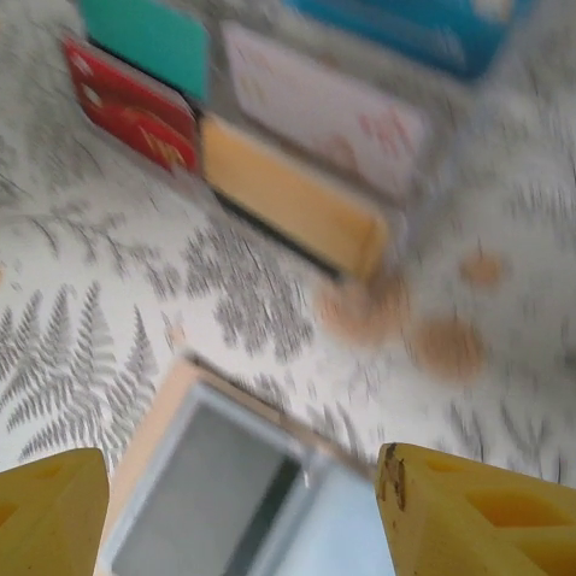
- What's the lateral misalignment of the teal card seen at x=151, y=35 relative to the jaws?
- Probably 38 mm to the left.
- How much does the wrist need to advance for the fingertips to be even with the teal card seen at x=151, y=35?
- I'd say 168 mm.
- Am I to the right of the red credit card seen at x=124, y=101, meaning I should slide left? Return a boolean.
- true
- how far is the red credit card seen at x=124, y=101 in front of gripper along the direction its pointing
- 177 mm forward.
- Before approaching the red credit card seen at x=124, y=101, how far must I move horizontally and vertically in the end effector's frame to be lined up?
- Shift 54 mm to the left and 58 mm up.
